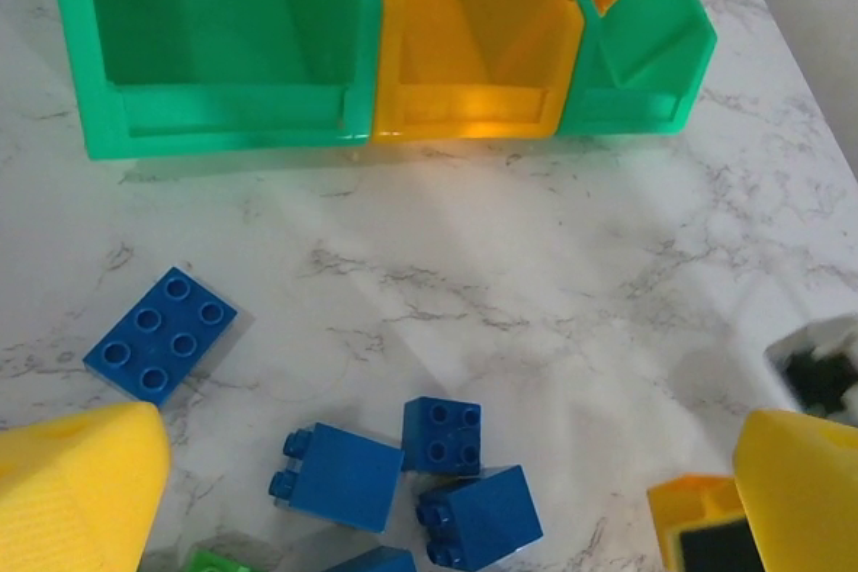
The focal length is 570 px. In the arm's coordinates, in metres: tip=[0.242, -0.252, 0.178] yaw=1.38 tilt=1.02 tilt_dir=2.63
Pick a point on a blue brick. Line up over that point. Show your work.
Blue brick: at (161, 338)
Spot straight below the gripper: (266, 479)
Offset right in the image ≈ -0.049 m
Offset up in the image ≈ 0.048 m
Image right, in the arm's axes = (cos(yaw), sin(yaw)) = (cos(1.38), sin(1.38)) = (0.190, 0.982)
Image up, in the arm's axes = (-sin(yaw), cos(yaw)) = (-0.982, 0.190)
Move = offset right × image right + offset up × image up = -0.049 × (0.190, 0.982) + 0.048 × (-0.982, 0.190) = (-0.056, -0.039) m
New position = tip + move = (0.242, -0.252) + (-0.056, -0.039) = (0.186, -0.291) m
Distance to move = √((-0.056)² + (-0.039)²) = 0.068 m
Already lined up (within 0.02 m)? 0.068 ≥ 0.02, so no
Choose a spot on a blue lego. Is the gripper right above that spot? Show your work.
Blue lego: at (346, 481)
Spot straight below the gripper: (266, 479)
Offset right in the image ≈ 0.025 m
Offset up in the image ≈ 0.000 m
Image right, in the arm's axes = (cos(yaw), sin(yaw)) = (cos(1.38), sin(1.38)) = (0.190, 0.982)
Image up, in the arm's axes = (-sin(yaw), cos(yaw)) = (-0.982, 0.190)
Move = offset right × image right + offset up × image up = 0.025 × (0.190, 0.982) + 0.000 × (-0.982, 0.190) = (0.005, 0.025) m
New position = tip + move = (0.242, -0.252) + (0.005, 0.025) = (0.247, -0.227) m
Distance to move = √(0.005² + 0.025²) = 0.025 m
Lined up (within 0.02 m)? 0.025 ≥ 0.02, so no
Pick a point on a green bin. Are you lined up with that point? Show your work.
Green bin: at (222, 31)
Spot straight below the gripper: (266, 479)
Offset right in the image ≈ -0.054 m
Offset up in the image ≈ 0.217 m
Image right, in the arm's axes = (cos(yaw), sin(yaw)) = (cos(1.38), sin(1.38)) = (0.190, 0.982)
Image up, in the arm's axes = (-sin(yaw), cos(yaw)) = (-0.982, 0.190)
Move = offset right × image right + offset up × image up = -0.054 × (0.190, 0.982) + 0.217 × (-0.982, 0.190) = (-0.223, -0.012) m
New position = tip + move = (0.242, -0.252) + (-0.223, -0.012) = (0.019, -0.264) m
Distance to move = √((-0.223)² + (-0.012)²) = 0.223 m
Lined up (within 0.02 m)? 0.223 ≥ 0.02, so no
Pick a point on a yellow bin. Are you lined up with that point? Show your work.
Yellow bin: at (481, 12)
Spot straight below the gripper: (266, 479)
Offset right in the image ≈ 0.091 m
Offset up in the image ≈ 0.287 m
Image right, in the arm's axes = (cos(yaw), sin(yaw)) = (cos(1.38), sin(1.38)) = (0.190, 0.982)
Image up, in the arm's axes = (-sin(yaw), cos(yaw)) = (-0.982, 0.190)
Move = offset right × image right + offset up × image up = 0.091 × (0.190, 0.982) + 0.287 × (-0.982, 0.190) = (-0.265, 0.144) m
New position = tip + move = (0.242, -0.252) + (-0.265, 0.144) = (-0.023, -0.108) m
Distance to move = √((-0.265)² + 0.144²) = 0.302 m
Lined up (within 0.02 m)? 0.302 ≥ 0.02, so no
